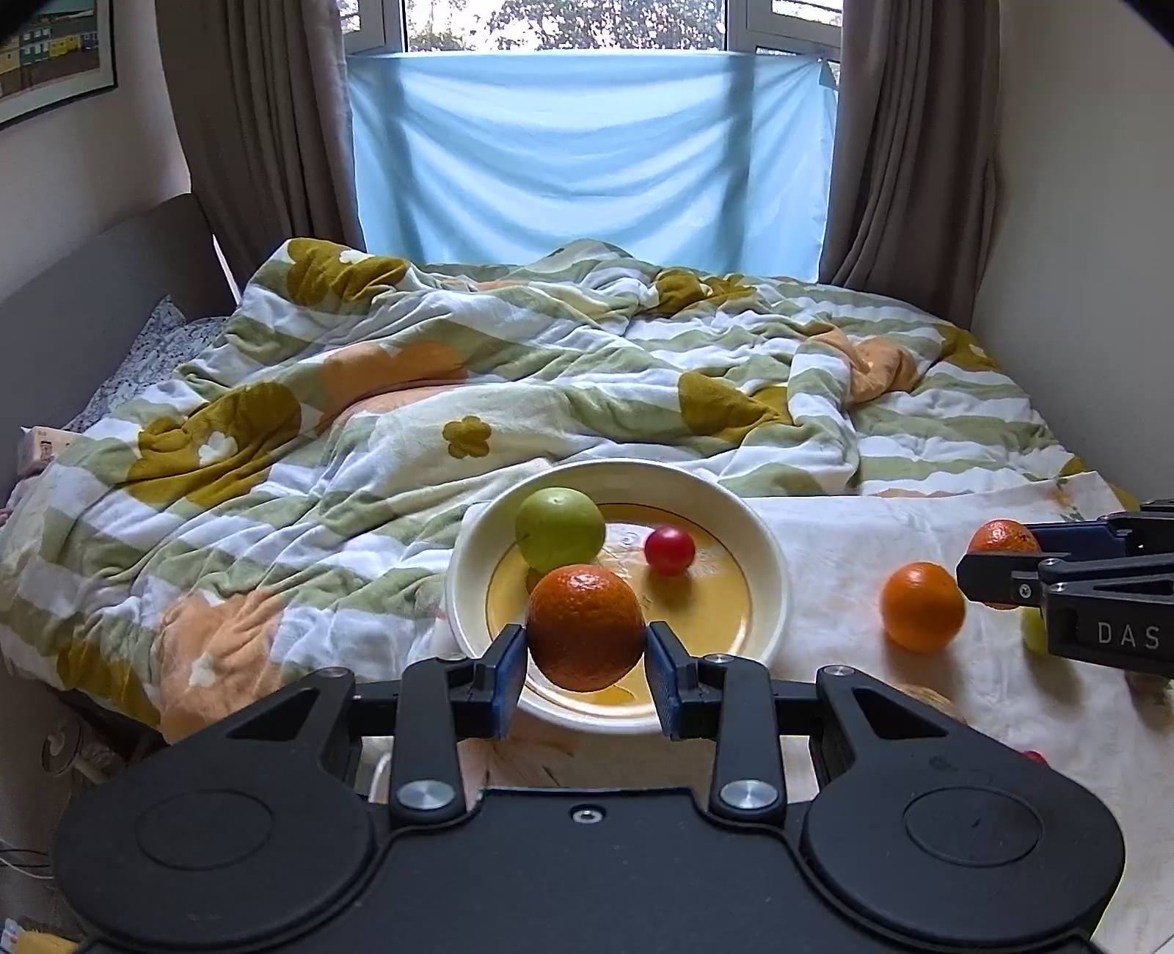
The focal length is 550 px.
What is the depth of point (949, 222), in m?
1.054
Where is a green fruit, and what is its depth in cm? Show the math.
Pixel: (560, 528)
Endpoints: (516, 538), (602, 516)
Size in the image = √((602 - 516)² + (538 - 516)²) = 89 px
True size ≈ 5.2 cm
Depth = focal length × true size / size in the image = 550 × 5.2 / 89 = 32.1 cm
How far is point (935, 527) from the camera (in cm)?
36.5
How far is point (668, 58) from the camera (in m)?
0.997
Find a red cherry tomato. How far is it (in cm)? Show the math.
Pixel: (670, 551)
Endpoints: (644, 550), (695, 550)
Size in the image = 695 - 644 = 51 px
True size ≈ 3.0 cm
Depth = focal length × true size / size in the image = 550 × 3.0 / 51 = 32.4 cm
